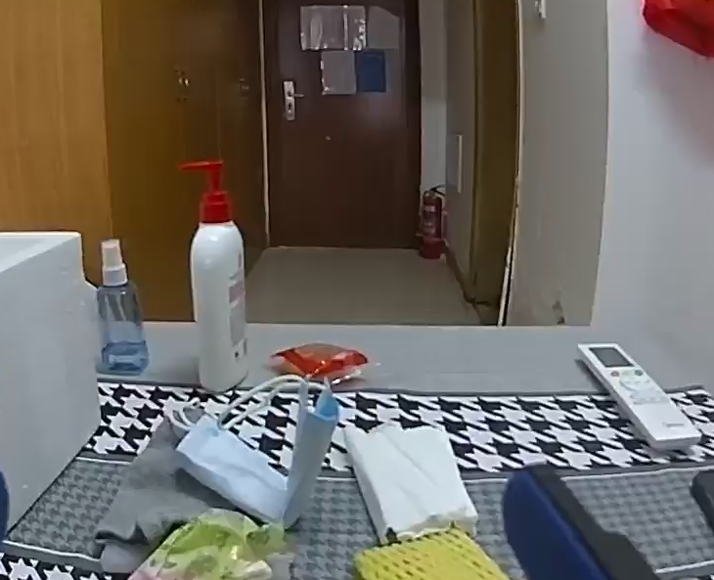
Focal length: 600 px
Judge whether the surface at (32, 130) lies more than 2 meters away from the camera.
No

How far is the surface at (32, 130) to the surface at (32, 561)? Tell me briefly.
Around 1.48 meters, point to point.

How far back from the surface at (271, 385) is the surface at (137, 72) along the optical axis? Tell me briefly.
Around 1.11 meters deeper.

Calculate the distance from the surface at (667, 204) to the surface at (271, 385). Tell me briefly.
About 1.25 meters.

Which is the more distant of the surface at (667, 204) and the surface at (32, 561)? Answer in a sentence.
The farther one is the surface at (667, 204).

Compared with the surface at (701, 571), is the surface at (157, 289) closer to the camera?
No

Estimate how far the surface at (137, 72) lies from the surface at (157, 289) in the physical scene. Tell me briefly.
~0.71 meters

